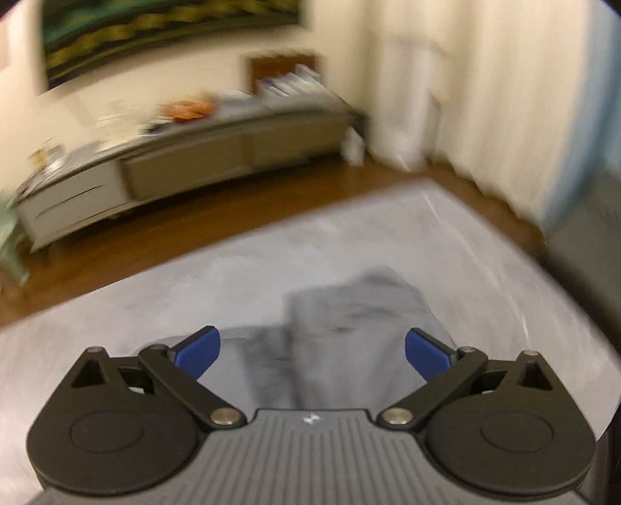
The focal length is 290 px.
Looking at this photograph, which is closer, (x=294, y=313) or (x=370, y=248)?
(x=294, y=313)

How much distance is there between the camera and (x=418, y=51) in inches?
45.73

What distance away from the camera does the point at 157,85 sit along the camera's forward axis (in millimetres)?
1091

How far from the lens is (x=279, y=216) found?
49.96 inches

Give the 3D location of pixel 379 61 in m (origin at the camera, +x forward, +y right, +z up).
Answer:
(1.329, 0.382, 1.160)

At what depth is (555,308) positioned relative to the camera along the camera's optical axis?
34.0 centimetres

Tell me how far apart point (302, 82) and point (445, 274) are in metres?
1.138

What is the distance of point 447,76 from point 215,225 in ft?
5.104

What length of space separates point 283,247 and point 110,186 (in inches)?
41.56

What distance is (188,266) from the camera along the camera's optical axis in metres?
0.429

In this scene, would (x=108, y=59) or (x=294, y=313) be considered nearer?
(x=294, y=313)

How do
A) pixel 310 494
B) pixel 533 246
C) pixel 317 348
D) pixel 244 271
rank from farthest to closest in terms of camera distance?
pixel 533 246 → pixel 244 271 → pixel 317 348 → pixel 310 494

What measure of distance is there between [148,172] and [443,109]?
5.688ft

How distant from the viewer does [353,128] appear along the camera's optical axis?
1.385 m

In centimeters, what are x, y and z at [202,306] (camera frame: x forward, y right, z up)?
(37.6, -15.1, -5.8)

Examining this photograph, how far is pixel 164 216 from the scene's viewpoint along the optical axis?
4.215 ft

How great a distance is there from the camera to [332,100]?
1.282m

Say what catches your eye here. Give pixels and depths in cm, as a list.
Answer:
- pale grey table (446,241): 45.8 cm
